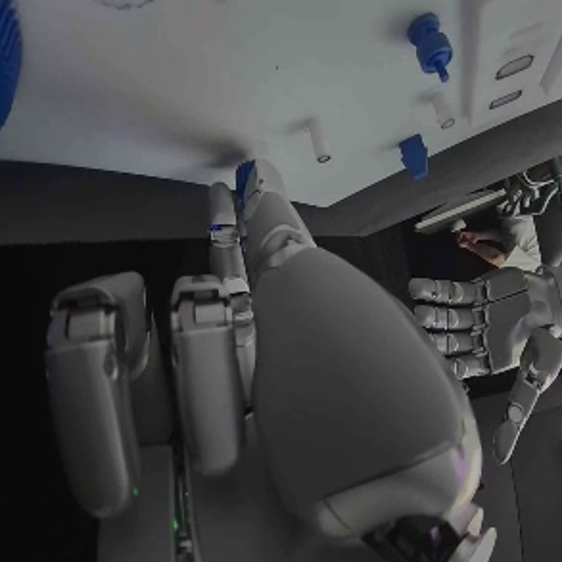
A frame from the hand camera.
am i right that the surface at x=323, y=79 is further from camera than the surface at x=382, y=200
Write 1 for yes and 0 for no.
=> 0
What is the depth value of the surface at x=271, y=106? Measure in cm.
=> 10.5 cm
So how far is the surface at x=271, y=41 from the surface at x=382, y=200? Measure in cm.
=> 31.3 cm
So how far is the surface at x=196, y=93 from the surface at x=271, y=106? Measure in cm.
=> 3.5 cm
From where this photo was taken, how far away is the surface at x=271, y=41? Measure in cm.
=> 7.1 cm
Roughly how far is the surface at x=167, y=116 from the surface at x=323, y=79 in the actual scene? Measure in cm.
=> 6.6 cm
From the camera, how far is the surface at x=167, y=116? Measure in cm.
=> 9.1 cm
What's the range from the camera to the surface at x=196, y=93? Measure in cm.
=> 8.5 cm
